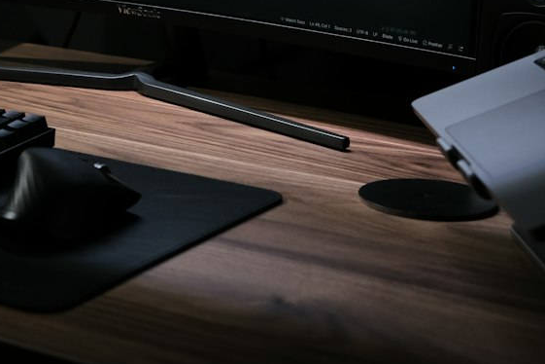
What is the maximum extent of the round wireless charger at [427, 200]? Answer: About 0.1 meters, I think.
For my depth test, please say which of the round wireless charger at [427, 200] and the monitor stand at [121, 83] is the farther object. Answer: The monitor stand, by depth.
